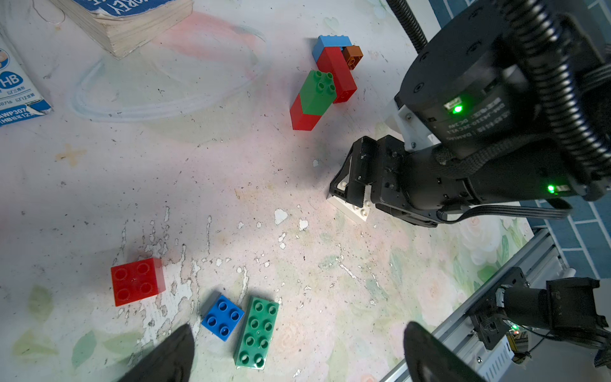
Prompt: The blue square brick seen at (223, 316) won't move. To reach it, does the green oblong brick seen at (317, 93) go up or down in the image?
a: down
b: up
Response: a: down

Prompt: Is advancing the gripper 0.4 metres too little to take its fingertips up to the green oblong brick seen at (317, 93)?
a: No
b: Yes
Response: a: No

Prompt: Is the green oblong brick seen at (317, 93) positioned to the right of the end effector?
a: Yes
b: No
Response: a: Yes

